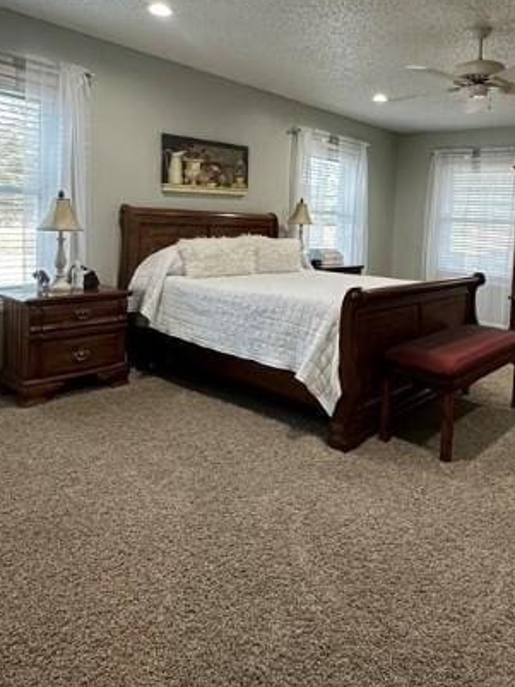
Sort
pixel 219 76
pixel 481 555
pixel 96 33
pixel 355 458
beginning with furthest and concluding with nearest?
pixel 219 76, pixel 96 33, pixel 355 458, pixel 481 555

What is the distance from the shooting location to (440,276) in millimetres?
6831

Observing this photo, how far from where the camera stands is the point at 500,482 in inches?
106

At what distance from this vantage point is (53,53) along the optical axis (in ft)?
12.6

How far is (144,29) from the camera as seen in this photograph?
369 centimetres

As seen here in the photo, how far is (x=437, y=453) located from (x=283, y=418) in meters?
1.02

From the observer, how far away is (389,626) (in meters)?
1.88

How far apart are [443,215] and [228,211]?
3.17 meters

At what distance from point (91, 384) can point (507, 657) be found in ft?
10.6

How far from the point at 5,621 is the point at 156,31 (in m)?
3.53

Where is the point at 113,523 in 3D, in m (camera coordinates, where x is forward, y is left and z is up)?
(2.51, 0.56, -0.70)

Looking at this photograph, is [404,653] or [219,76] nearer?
[404,653]

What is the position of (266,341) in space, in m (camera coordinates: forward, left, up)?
(3.49, -0.08, 0.04)

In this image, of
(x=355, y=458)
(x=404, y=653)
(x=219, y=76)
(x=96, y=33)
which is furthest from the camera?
(x=219, y=76)

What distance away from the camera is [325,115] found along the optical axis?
584 cm

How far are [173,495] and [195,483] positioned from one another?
5.3 inches

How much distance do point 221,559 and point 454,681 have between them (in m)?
0.92

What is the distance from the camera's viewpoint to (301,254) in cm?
527

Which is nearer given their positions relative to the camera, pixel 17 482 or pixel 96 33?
pixel 17 482

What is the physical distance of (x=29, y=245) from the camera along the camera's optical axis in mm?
4137

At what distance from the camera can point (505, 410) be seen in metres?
3.64

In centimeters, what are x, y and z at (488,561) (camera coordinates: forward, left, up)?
(214, -92, -83)

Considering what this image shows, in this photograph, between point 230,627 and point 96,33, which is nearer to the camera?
point 230,627
